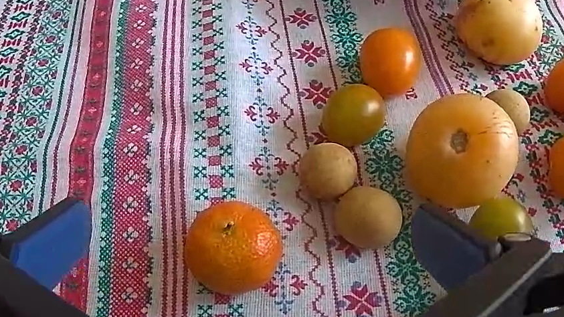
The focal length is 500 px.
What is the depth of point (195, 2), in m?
0.306
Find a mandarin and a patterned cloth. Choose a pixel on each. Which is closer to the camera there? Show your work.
Mandarin: pixel (233, 247), depth ≈ 18.0 cm
Patterned cloth: pixel (65, 45), depth ≈ 30.1 cm
Comparison: 18.0 < 30.1
Closer to the camera: mandarin
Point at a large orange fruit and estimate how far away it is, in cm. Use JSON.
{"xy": [461, 149], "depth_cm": 19.1}
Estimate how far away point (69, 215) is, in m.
0.124
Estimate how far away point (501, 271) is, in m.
0.078
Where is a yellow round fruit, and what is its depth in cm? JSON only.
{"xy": [500, 21], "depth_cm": 24.3}
